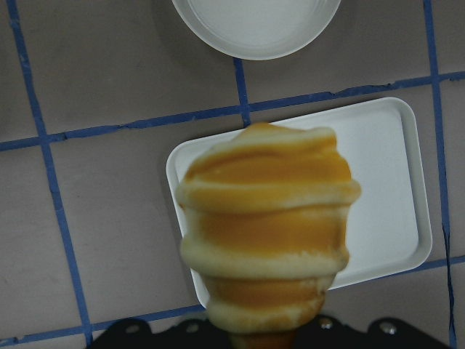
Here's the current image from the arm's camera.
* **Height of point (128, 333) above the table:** 309 mm
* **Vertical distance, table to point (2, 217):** 0 mm
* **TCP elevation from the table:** 257 mm
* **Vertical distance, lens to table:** 407 mm
